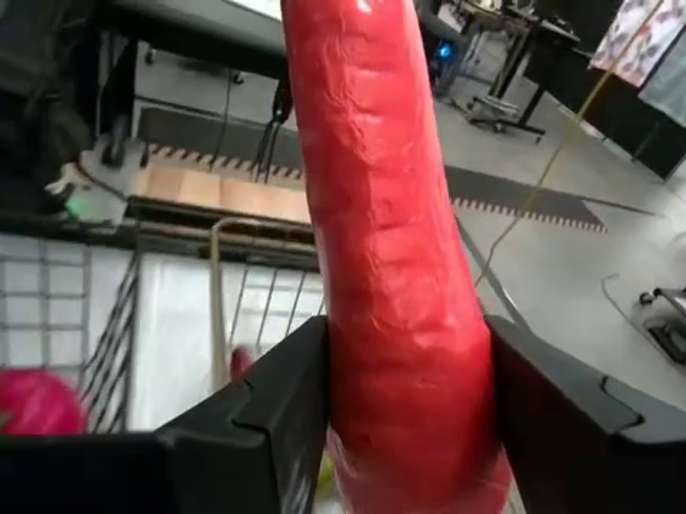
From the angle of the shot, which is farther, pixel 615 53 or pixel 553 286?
pixel 615 53

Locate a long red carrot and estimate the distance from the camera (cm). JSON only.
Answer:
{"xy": [392, 271], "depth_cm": 9.2}

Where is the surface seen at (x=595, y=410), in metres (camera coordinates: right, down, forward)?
(0.035, 0.021, 0.063)

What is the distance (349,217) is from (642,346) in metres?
2.777

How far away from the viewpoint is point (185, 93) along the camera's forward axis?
2830 mm

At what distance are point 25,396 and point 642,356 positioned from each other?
8.714 ft

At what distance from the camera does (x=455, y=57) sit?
16.000 ft

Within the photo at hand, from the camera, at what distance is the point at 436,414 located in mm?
87

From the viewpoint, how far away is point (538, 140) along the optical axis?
16.166 ft

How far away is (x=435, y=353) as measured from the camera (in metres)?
0.088

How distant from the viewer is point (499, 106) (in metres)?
4.794

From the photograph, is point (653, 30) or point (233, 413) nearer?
point (233, 413)

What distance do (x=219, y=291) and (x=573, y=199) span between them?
4061 millimetres

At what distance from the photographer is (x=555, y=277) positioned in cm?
264.6

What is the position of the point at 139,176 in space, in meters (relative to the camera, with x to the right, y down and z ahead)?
(-0.237, -0.094, 0.553)

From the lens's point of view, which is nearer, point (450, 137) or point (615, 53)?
point (450, 137)

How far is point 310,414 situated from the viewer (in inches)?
3.30

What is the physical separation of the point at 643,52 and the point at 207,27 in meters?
6.184
